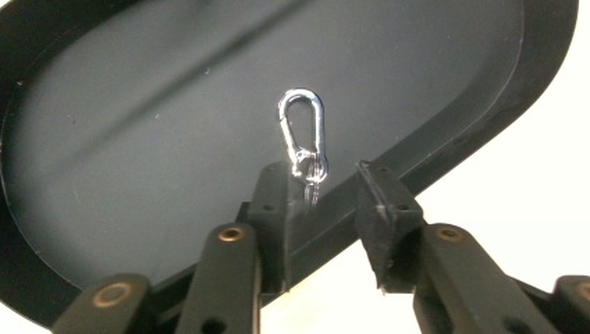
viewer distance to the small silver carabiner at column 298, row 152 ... 6.1 inches.
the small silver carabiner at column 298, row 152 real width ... 0.8 inches.
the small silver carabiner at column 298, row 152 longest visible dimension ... 1.9 inches.
